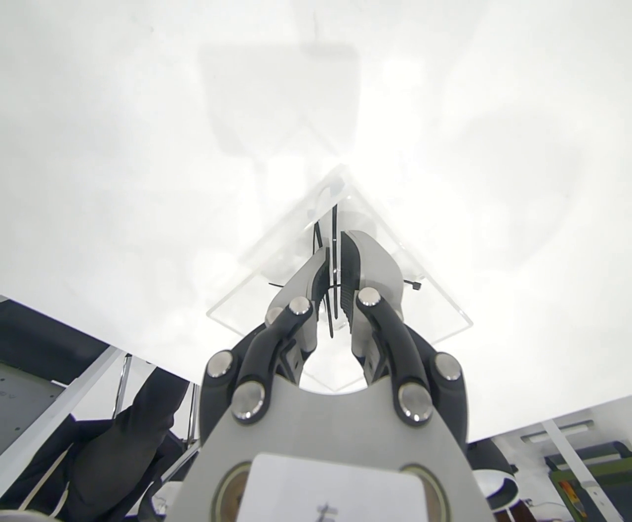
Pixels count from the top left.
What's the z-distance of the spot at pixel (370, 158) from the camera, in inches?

4.3

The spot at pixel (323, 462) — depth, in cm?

4.6

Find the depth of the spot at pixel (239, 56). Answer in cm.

9.0

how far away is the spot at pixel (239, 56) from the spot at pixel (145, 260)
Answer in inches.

5.2

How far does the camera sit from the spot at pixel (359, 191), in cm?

11.6

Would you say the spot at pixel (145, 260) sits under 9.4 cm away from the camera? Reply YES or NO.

NO

